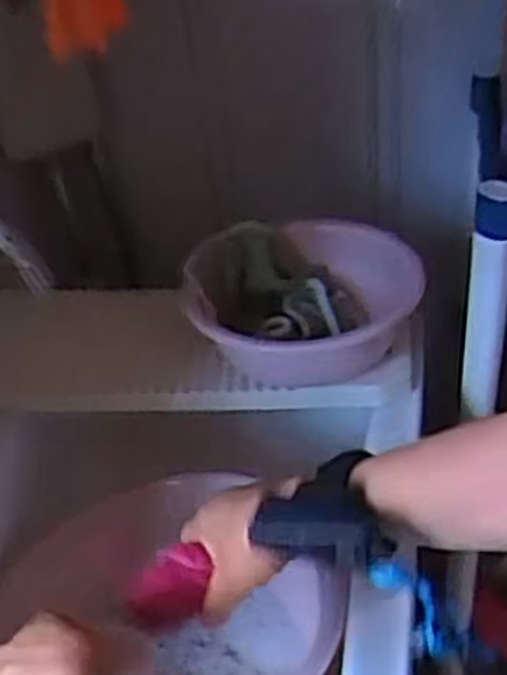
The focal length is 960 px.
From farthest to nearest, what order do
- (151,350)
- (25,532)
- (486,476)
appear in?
(151,350)
(25,532)
(486,476)

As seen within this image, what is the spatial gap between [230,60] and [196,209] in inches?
7.79

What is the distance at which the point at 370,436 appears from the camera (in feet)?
3.018

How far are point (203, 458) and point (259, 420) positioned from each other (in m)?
0.066

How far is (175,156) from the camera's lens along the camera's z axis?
1.182 meters

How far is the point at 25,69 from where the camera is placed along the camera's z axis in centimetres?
102.0

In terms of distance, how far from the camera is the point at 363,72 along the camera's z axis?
1.141 metres

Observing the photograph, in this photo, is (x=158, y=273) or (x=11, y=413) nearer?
(x=11, y=413)

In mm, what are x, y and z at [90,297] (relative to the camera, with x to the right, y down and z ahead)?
(-180, -43, 1064)

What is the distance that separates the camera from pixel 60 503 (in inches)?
35.50

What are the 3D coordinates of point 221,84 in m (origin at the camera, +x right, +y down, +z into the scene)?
(-0.036, -0.284, 1.129)

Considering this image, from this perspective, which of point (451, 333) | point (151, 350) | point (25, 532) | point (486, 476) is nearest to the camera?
point (486, 476)

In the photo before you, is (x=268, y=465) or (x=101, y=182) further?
(x=101, y=182)

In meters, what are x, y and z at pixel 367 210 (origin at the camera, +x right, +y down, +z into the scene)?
(0.144, -0.158, 1.242)

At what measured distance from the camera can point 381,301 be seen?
1021mm

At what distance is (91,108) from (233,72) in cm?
16.5

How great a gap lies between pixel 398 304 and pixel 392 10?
12.89 inches

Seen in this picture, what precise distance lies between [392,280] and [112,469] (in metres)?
0.353

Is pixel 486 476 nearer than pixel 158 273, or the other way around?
pixel 486 476

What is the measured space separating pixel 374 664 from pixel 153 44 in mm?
715

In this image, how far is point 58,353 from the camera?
989 millimetres

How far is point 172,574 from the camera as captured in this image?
63.6 centimetres

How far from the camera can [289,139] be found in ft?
3.898
